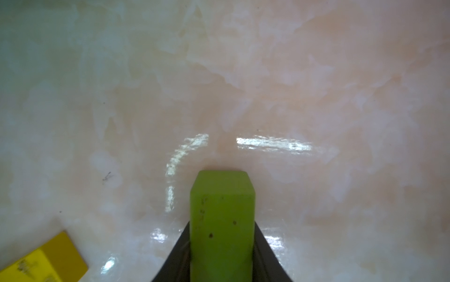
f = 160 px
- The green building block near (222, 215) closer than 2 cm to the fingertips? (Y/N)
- N
